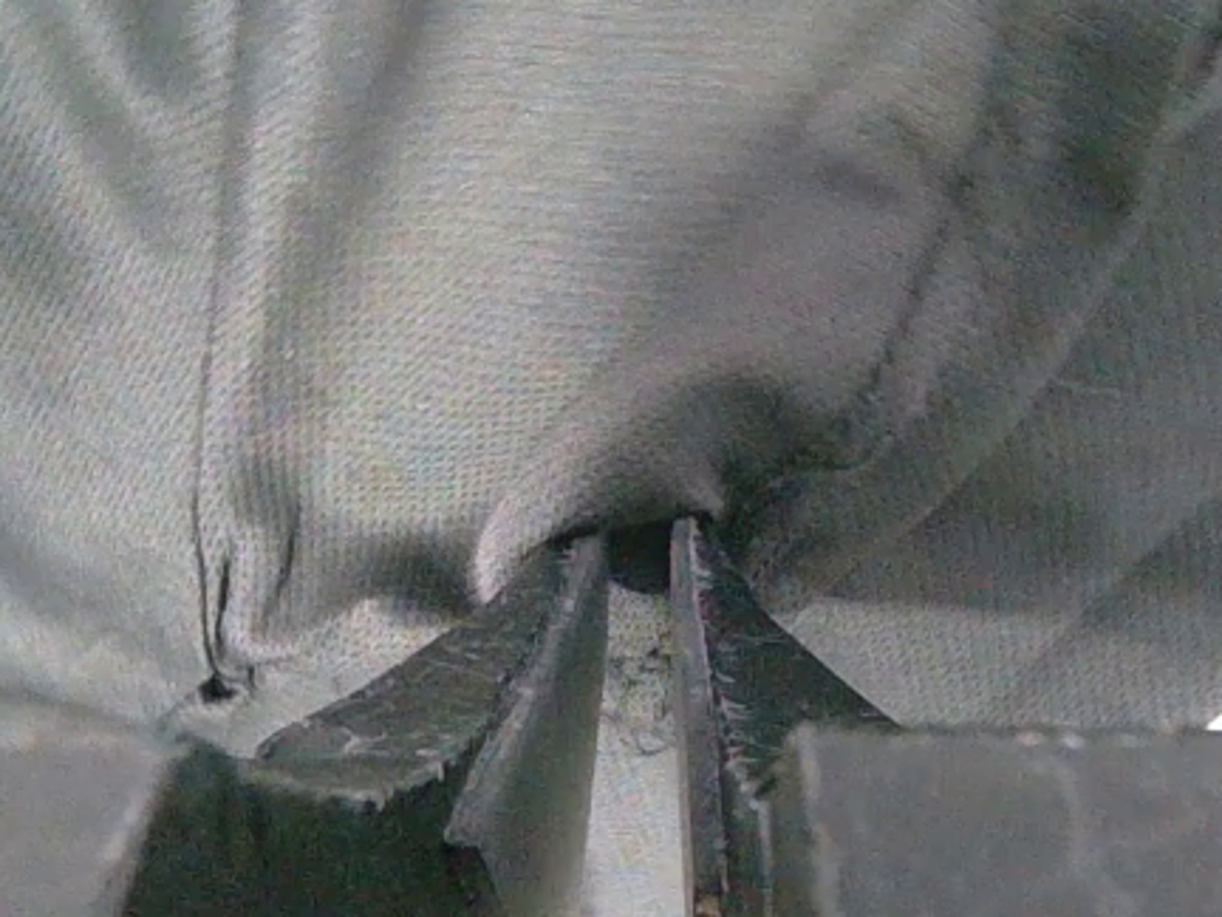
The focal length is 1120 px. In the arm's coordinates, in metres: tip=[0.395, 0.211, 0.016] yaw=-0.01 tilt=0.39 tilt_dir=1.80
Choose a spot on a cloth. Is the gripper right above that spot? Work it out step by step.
Cloth: at (335, 168)
Where the gripper would land: (636, 539)
Gap right in the image ≈ -0.033 m
Gap up in the image ≈ 0.052 m
Image right, in the arm's axes = (cos(yaw), sin(yaw)) = (cos(-0.01), sin(-0.01)) = (1.000, -0.010)
Image up, in the arm's axes = (-sin(yaw), cos(yaw)) = (0.010, 1.000)
Move = gap right × image right + gap up × image up = -0.033 × (1.000, -0.010) + 0.052 × (0.010, 1.000) = (-0.032, 0.052) m
Goal = tip + move = (0.395, 0.211) + (-0.032, 0.052) = (0.363, 0.263) m
Length of the move = √((-0.032)² + 0.052²) = 0.061 m
Lined up (within 0.02 m)? 0.061 ≥ 0.02, so no
